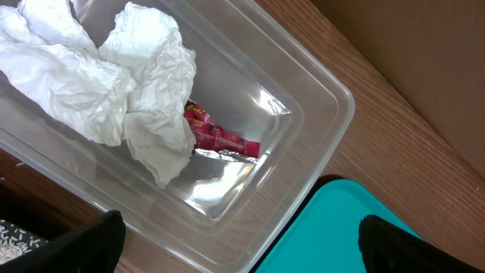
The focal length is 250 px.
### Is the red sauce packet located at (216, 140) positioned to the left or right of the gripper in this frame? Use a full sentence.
Relative to the end effector, the red sauce packet located at (216, 140) falls on the left.

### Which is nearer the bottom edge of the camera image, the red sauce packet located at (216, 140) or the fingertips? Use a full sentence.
The fingertips are nearer the bottom of the camera image than the red sauce packet located at (216, 140).

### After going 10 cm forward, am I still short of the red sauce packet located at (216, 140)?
yep

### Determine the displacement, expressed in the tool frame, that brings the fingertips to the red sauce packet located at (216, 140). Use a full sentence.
In the gripper's own frame, the offset from the fingertips to the red sauce packet located at (216, 140) is 2.7 cm to the left, 4.3 cm down and 15.8 cm forward.

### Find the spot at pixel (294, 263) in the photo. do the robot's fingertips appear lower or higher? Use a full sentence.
The robot's fingertips are higher in the photo.

